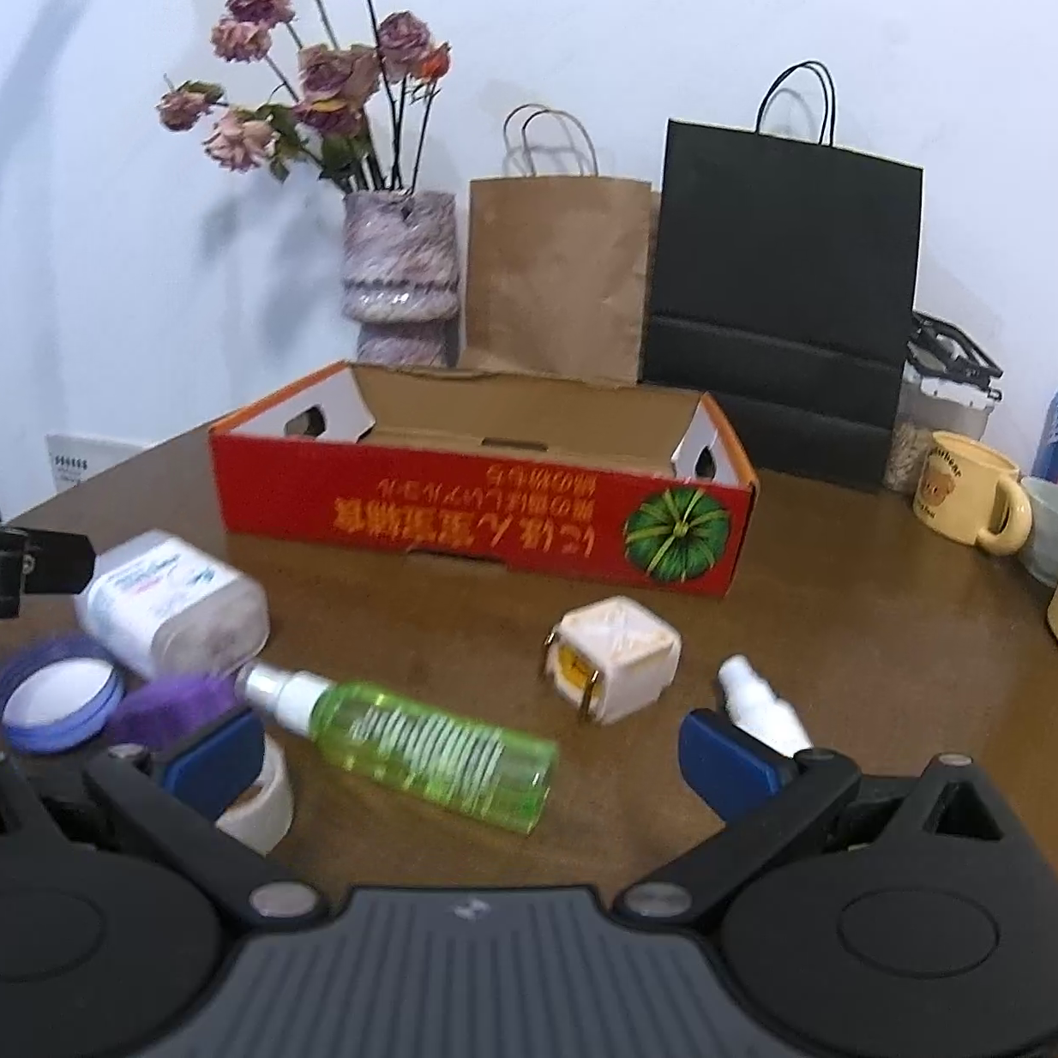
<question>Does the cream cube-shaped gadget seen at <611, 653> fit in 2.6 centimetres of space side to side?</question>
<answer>no</answer>
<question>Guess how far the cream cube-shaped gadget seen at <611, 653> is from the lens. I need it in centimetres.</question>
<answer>25.3 centimetres</answer>
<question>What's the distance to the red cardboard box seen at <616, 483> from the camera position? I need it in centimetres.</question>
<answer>33.3 centimetres</answer>
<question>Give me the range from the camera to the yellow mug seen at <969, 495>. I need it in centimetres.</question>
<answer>42.7 centimetres</answer>
